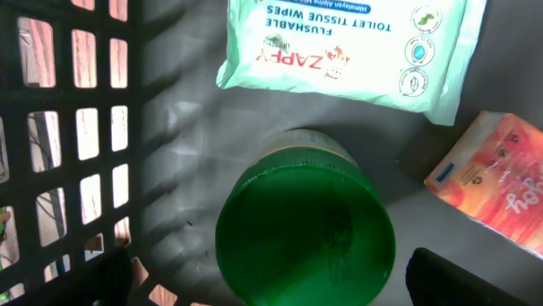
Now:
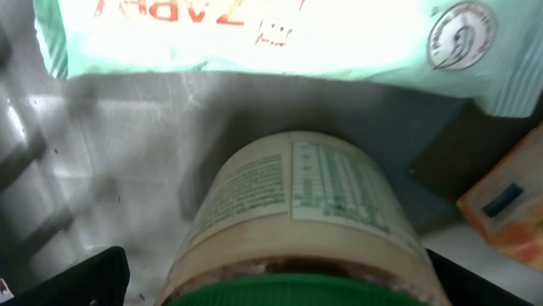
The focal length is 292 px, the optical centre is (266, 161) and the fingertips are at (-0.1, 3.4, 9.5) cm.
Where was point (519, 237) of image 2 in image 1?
[452, 187]
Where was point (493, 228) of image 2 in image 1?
[439, 185]
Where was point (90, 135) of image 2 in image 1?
[208, 128]
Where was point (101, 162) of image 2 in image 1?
[209, 146]
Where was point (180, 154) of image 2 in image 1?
[258, 144]
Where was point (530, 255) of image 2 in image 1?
[459, 197]
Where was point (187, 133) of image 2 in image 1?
[266, 131]
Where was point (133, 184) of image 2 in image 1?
[225, 161]
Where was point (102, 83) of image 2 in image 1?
[226, 97]
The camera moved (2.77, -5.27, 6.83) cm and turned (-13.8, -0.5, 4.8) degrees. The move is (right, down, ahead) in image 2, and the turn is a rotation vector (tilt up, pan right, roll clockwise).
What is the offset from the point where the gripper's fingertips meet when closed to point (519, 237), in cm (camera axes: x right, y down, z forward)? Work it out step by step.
Same point in image 1: (452, 187)
Lens distortion: small
Without the rotation = (452, 187) rotated by (13.8, 0.5, -4.8) degrees = (457, 100)
Disparity in y = 100 − 237 = -137 px
Pixels from centre = 100 − 161 = -61 px
Depth = (focal length × move down − pixels from centre × move ahead) / disparity = (292 × (-5.27) − (-61) × 6.83) / (-137) = (-1538.84 − (-416.63)) / (-137) = -1122.21 / (-137) = 8.2 cm
Right of the camera = (x − centre x) × depth / focal length = (519 − 266) × 8.2 / 292 = 7.1 cm
Down from the camera = (y − centre y) × depth / focal length = (237 − 161) × 8.2 / 292 = 2.1 cm
From the fingertips = (right, down, depth) − fingertips = (7.1, 2.1, 8.2) − (-0.1, 3.4, 9.5) = (7.2, -1.3, -1.3) cm
Between the fingers? no
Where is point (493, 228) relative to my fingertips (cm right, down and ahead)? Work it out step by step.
Same point in image 1: (439, 185)
Lens distortion: small
Without the rotation = (439, 185) rotated by (13.8, 0.5, -4.8) degrees = (444, 99)
Disparity in y = 99 − 228 = -129 px
Pixels from centre = 99 − 161 = -62 px
Depth = (focal length × move down − pixels from centre × move ahead) / disparity = (292 × (-5.27) − (-62) × 6.83) / (-129) = (-1538.84 − (-423.46)) / (-129) = -1115.38 / (-129) = 8.6 cm
Right of the camera = (x − centre x) × depth / focal length = (493 − 266) × 8.6 / 292 = 6.7 cm
Down from the camera = (y − centre y) × depth / focal length = (228 − 161) × 8.6 / 292 = 2.0 cm
From the fingertips = (right, down, depth) − fingertips = (6.7, 2.0, 8.6) − (-0.1, 3.4, 9.5) = (6.8, -1.4, -0.9) cm
Between the fingers? no
